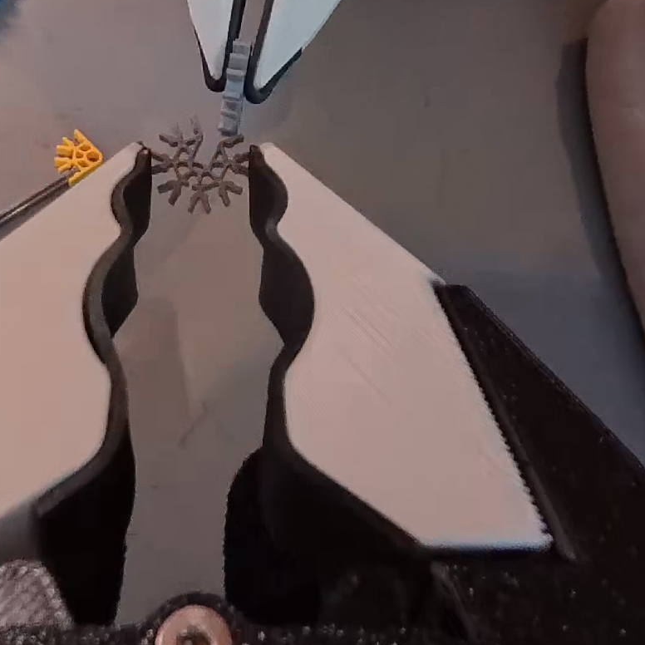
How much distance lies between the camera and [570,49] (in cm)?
30.3

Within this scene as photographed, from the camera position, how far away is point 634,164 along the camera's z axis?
0.254 metres

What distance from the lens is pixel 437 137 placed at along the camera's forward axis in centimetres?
25.5

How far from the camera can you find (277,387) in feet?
0.268

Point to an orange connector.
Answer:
(78, 156)

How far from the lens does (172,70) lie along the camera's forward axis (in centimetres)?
22.2

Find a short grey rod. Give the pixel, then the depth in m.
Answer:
(235, 85), 0.141 m

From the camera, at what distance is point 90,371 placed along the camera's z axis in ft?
0.258

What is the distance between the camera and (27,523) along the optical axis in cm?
6.5

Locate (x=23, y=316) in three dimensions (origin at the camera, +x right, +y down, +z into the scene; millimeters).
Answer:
(-40, -1, 84)

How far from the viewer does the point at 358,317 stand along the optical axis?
0.092 meters
